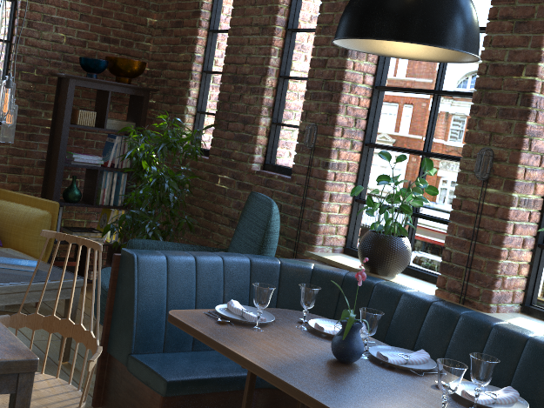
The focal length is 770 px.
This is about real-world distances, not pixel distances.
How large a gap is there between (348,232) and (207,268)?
3.90 ft

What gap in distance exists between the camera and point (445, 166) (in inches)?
169

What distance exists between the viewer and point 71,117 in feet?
18.8

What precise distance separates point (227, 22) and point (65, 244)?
2.20m

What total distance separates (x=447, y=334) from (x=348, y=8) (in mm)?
1624

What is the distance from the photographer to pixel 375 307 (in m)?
3.93

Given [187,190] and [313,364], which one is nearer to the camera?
[313,364]

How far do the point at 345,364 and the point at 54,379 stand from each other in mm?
1120

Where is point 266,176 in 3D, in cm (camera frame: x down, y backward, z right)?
(-18, -499, -4)

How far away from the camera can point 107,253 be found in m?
6.25

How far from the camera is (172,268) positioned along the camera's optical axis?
3.73m

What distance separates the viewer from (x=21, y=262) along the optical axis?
4277 mm

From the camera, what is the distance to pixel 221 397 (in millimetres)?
3552

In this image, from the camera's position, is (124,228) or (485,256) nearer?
(485,256)

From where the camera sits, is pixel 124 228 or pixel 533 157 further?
pixel 124 228

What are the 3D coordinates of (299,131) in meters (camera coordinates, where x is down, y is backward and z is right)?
(-0.45, -4.78, 0.17)

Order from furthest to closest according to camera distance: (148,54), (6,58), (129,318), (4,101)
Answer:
1. (148,54)
2. (6,58)
3. (4,101)
4. (129,318)

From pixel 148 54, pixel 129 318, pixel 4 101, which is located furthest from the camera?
pixel 148 54

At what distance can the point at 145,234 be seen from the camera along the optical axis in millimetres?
5013

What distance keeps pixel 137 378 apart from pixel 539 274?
197cm

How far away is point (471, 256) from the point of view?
3775 mm

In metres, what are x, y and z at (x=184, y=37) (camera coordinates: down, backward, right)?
(-1.29, -5.89, -0.68)

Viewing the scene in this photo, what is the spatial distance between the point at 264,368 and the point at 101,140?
3.80 m
